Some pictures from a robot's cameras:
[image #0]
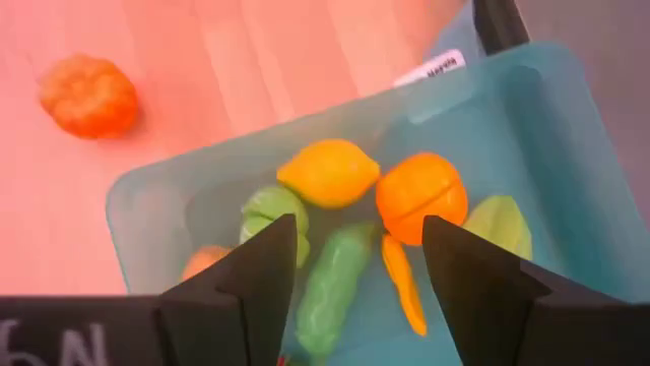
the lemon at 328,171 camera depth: 0.195 m.
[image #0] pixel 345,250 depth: 0.197 m.
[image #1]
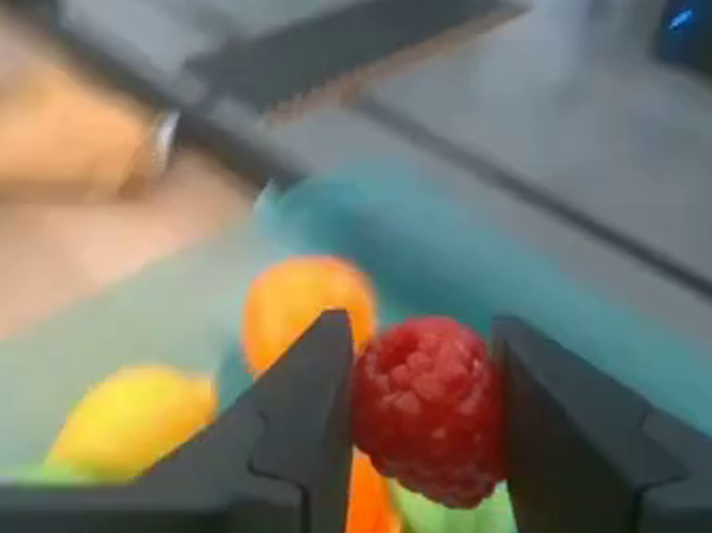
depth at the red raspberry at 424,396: 0.094 m.
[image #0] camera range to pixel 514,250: 0.188 m.
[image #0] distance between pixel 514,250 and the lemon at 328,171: 0.117 m.
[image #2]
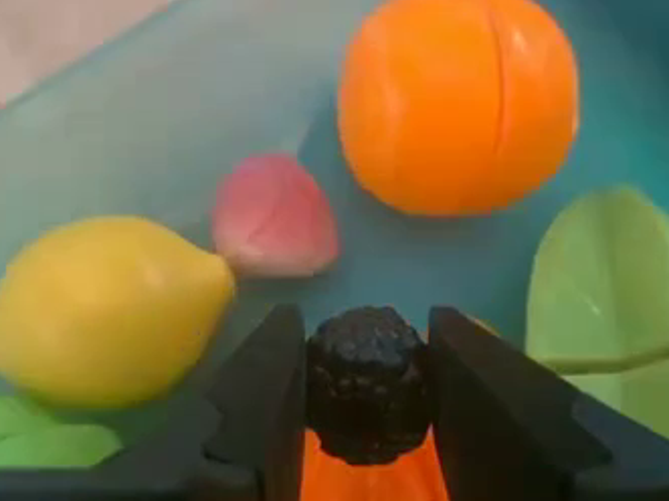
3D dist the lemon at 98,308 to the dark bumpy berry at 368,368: 0.064 m.
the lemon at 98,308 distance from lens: 0.131 m.
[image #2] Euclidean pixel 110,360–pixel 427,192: 0.077 m.
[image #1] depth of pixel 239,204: 0.380 m.
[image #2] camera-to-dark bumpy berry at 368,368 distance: 0.096 m.
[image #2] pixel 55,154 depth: 0.185 m.
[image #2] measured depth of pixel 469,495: 0.085 m.
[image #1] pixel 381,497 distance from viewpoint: 0.220 m.
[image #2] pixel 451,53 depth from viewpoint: 0.137 m.
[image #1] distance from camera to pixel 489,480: 0.097 m.
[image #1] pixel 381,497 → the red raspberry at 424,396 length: 0.137 m.
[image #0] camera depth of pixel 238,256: 0.074 m.
